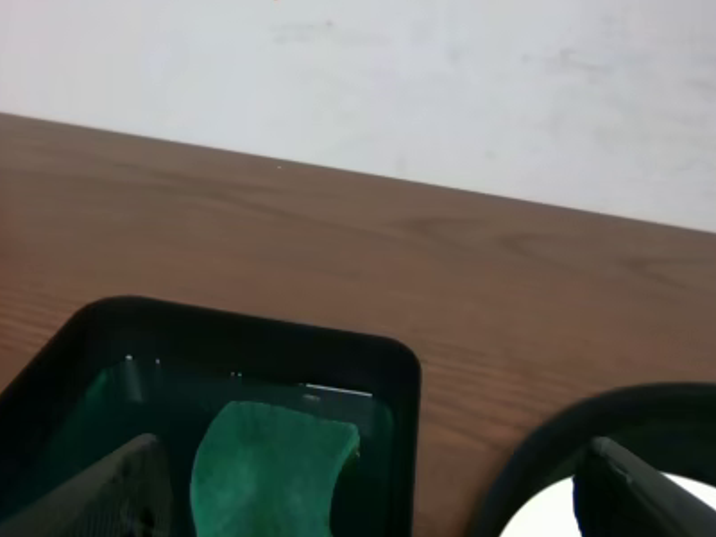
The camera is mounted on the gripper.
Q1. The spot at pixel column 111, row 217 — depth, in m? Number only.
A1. 0.486

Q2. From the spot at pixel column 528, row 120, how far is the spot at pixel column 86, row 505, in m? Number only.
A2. 0.542

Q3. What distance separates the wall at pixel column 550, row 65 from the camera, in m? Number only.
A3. 0.519

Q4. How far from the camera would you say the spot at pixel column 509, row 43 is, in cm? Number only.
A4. 51.5

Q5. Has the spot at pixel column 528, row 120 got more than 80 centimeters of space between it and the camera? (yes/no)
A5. no

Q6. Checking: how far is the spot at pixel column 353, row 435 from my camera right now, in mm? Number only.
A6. 276

